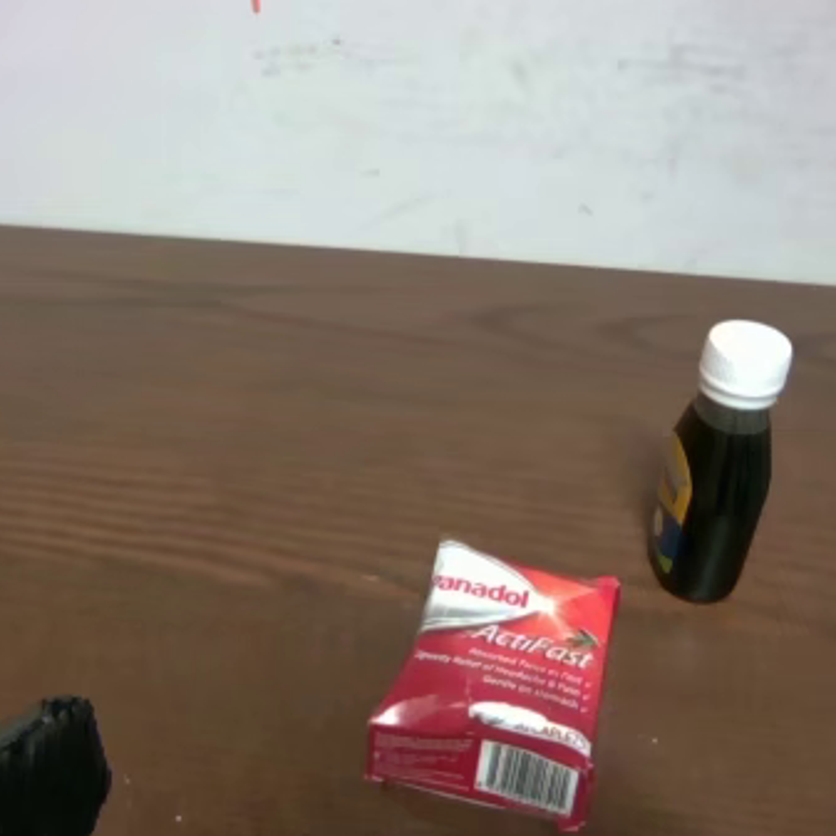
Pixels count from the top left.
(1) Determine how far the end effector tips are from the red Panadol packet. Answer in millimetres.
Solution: approx. 153 mm
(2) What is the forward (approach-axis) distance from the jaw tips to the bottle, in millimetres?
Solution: approx. 186 mm
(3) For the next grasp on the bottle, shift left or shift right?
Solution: right
